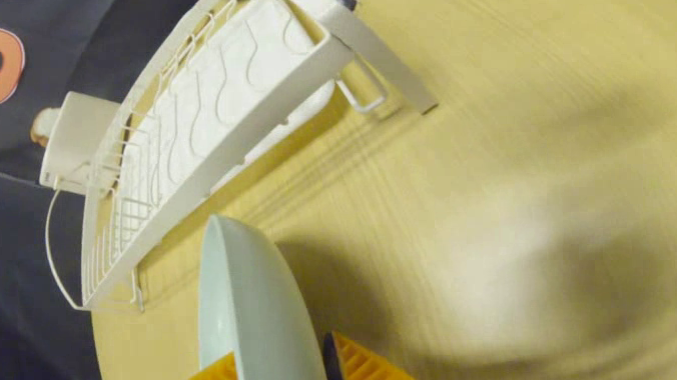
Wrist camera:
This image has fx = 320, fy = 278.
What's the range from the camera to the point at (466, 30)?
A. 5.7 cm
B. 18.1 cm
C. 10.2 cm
B. 18.1 cm
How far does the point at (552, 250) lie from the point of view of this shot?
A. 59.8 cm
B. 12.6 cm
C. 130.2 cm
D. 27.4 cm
B. 12.6 cm
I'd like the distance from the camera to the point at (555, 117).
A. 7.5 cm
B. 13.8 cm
B. 13.8 cm
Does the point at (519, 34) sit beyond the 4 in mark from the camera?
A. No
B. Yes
B. Yes
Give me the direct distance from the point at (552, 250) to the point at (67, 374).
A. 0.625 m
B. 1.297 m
B. 1.297 m
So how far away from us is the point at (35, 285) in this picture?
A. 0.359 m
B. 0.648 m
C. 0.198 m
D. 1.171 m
B. 0.648 m
